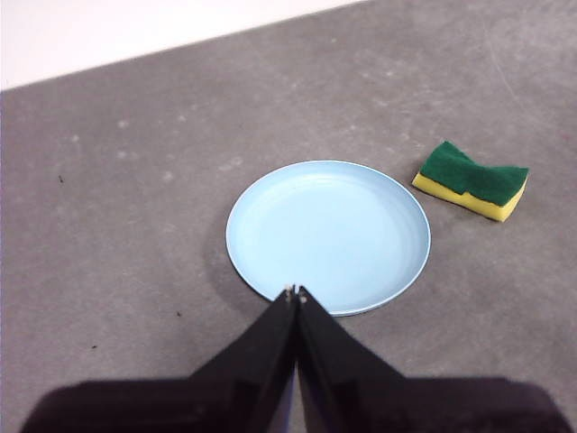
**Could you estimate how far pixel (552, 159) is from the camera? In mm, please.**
504 millimeters

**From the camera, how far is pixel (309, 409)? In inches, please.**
3.9 inches

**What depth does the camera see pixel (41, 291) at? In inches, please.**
15.3 inches

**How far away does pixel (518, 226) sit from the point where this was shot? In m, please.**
0.431 meters

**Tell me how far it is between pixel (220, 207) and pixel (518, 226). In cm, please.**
32.0 centimeters

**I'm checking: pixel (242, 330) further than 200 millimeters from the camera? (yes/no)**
yes

